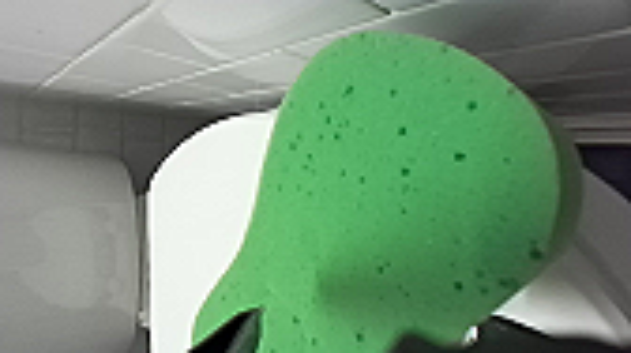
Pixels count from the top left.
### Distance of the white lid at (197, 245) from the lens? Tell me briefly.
I'd say 32.8 cm.

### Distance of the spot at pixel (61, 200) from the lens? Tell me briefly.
I'd say 44.8 cm.

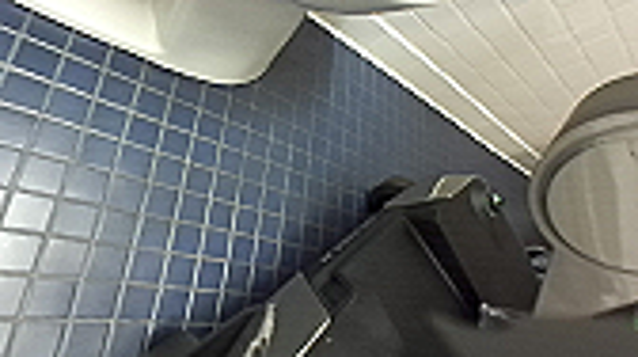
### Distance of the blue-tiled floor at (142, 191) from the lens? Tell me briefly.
I'd say 55.9 cm.

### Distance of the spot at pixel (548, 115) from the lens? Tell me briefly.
I'd say 116.2 cm.

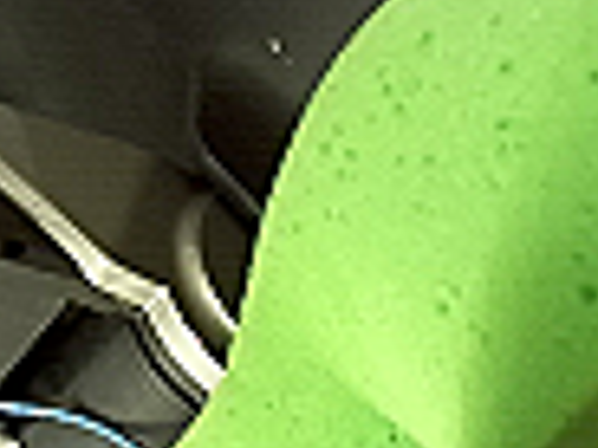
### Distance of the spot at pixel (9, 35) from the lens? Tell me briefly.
I'd say 44.2 cm.

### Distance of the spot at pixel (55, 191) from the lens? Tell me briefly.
I'd say 25.2 cm.

